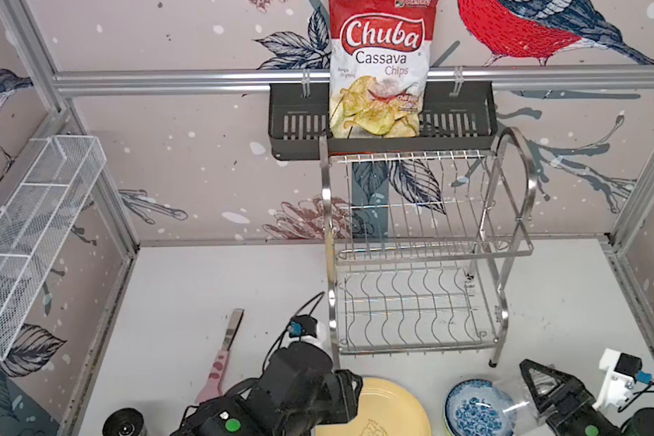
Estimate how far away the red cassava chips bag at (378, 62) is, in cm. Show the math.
Endpoints: (329, 62), (427, 62)
True size: about 16.6 cm
Size in the image = 427 - 329 = 98 px
Focal length: about 510 px
Distance = focal length * true size / size in the image = 510 * 16.6 / 98 = 86.4 cm
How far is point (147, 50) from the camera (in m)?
0.93
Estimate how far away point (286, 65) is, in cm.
96.6
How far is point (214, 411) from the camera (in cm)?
54.5
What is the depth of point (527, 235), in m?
0.79
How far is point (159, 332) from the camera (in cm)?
106.4
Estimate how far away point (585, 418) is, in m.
0.67
